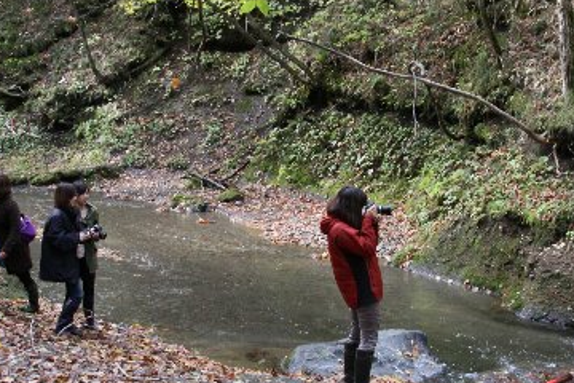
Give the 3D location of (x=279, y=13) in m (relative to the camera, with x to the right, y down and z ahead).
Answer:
(-0.22, -6.50, 27.86)

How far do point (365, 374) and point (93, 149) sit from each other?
2396 cm

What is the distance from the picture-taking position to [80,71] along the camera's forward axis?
33.7 meters

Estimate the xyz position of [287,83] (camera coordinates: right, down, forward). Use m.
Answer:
(0.06, -3.78, 26.60)

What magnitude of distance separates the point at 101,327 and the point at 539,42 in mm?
13850

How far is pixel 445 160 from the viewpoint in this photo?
18.6 metres

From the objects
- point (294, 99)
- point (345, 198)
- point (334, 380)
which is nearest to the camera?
point (345, 198)

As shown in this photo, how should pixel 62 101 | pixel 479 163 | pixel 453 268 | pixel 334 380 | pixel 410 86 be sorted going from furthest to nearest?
pixel 62 101
pixel 410 86
pixel 479 163
pixel 453 268
pixel 334 380

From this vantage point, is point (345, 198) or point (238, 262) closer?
point (345, 198)

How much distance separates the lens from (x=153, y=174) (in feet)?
87.8

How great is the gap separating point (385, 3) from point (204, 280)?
1404 centimetres

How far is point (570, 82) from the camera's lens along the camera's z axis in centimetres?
1549

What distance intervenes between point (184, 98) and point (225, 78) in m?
1.85

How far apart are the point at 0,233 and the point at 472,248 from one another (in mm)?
8669

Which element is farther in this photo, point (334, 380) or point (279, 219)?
point (279, 219)

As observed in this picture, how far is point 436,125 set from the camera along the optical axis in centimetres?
2029

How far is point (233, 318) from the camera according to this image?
11658mm

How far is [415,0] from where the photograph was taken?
77.9 feet

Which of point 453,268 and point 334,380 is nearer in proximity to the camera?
point 334,380

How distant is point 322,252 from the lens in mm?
16284

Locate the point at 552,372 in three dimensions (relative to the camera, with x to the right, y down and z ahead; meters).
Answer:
(3.49, 2.37, 9.29)

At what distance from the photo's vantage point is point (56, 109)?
32589 mm

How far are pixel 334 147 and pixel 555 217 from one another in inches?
416
